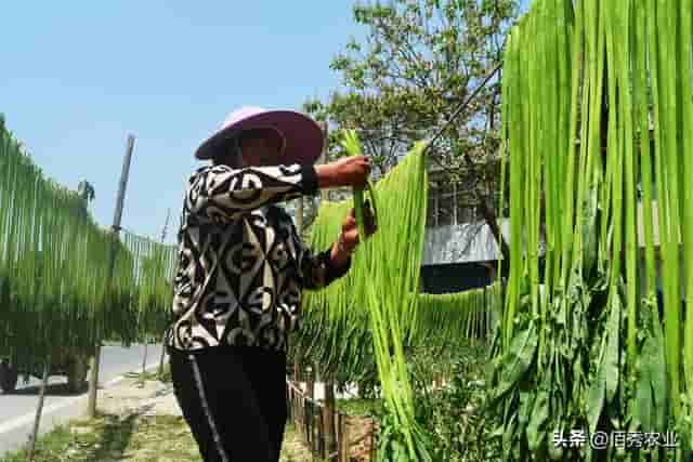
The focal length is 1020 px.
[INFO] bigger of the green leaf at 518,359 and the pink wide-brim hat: The pink wide-brim hat.
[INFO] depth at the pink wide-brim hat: 358 cm.
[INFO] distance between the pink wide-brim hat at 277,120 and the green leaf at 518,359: 136 cm.
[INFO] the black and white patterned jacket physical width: 53 cm.
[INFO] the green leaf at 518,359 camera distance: 265 cm.
